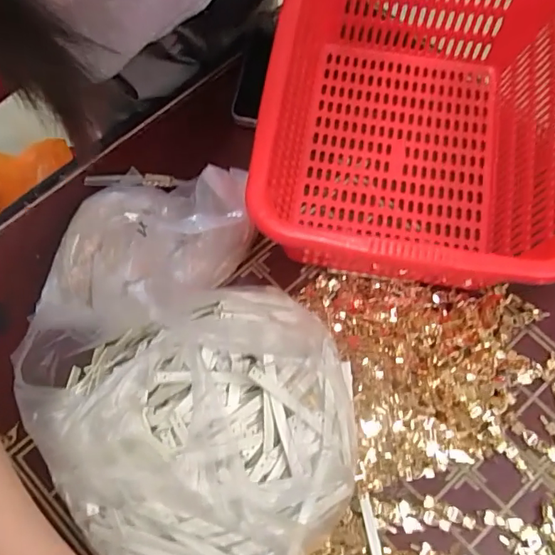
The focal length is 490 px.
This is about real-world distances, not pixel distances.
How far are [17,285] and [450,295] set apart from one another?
1.574 ft

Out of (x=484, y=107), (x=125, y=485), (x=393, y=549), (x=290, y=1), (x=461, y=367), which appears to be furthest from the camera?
(x=484, y=107)

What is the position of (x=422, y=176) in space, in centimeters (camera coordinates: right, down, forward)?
(16.8, -10.8, 61.8)

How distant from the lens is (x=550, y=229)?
1.595 feet

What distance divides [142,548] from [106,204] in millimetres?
333

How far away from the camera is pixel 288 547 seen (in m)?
0.367

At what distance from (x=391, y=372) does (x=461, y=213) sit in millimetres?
226

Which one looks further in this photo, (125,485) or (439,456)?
(439,456)

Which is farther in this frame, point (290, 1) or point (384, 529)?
point (290, 1)

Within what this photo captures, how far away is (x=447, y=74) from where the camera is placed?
0.685 metres

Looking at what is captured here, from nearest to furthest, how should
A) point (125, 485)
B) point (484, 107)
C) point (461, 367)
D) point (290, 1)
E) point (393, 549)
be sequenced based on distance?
point (125, 485) < point (393, 549) < point (461, 367) < point (290, 1) < point (484, 107)

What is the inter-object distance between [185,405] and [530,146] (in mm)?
449

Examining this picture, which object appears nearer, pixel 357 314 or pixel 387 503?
pixel 387 503

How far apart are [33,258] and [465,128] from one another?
535mm

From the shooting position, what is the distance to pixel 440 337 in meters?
0.507

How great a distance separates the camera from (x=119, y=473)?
365 mm

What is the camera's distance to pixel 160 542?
0.366m

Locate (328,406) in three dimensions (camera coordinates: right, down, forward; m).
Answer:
(0.045, 0.117, 0.417)

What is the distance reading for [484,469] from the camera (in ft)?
1.542

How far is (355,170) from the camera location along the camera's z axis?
619 millimetres

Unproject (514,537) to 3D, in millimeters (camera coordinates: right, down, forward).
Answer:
(228, 252, 441)

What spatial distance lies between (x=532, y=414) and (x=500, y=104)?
0.373m

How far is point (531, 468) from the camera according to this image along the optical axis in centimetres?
47.3
